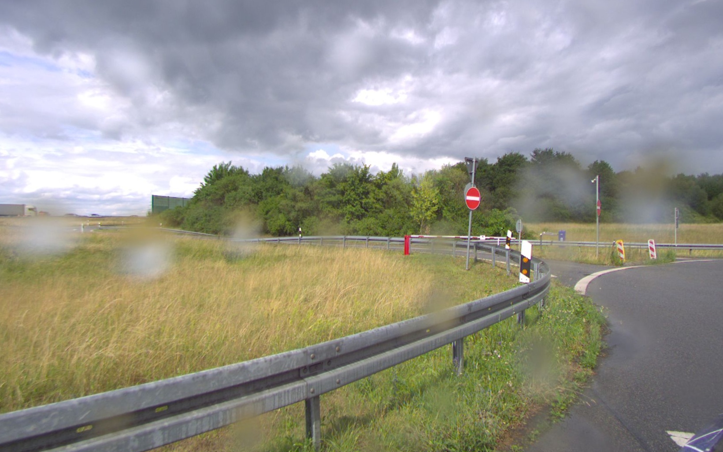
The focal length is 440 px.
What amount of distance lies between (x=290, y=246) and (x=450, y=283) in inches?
693

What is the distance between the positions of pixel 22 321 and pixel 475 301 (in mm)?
8469

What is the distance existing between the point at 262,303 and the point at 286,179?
5172cm

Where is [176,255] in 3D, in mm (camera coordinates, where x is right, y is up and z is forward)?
(-10613, -1605, 24755)

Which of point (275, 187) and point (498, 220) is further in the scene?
point (275, 187)

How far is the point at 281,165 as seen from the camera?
64.0 metres

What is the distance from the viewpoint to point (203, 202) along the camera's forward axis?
65660mm

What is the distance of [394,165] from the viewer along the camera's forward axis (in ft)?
174

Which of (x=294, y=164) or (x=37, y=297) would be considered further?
(x=294, y=164)

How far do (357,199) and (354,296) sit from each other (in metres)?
38.8

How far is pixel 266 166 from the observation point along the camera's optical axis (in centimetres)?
7045

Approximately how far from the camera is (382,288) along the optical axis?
11.1m

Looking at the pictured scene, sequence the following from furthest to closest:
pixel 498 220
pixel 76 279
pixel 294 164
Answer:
pixel 294 164
pixel 498 220
pixel 76 279

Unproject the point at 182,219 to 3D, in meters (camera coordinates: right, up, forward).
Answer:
(-26.86, 0.94, 64.70)

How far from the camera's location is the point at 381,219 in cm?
4679

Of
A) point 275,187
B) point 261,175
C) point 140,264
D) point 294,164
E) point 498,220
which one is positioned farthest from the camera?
point 261,175

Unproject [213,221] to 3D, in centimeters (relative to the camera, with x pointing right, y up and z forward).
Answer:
(-1928, 60, 5620)

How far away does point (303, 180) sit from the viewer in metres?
55.3

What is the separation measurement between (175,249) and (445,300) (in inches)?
839

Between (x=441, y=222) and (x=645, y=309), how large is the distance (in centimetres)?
3700

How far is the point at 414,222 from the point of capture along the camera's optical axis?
45.6 m

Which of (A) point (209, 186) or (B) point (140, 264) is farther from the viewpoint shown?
(A) point (209, 186)

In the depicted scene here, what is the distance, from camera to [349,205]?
4854 cm
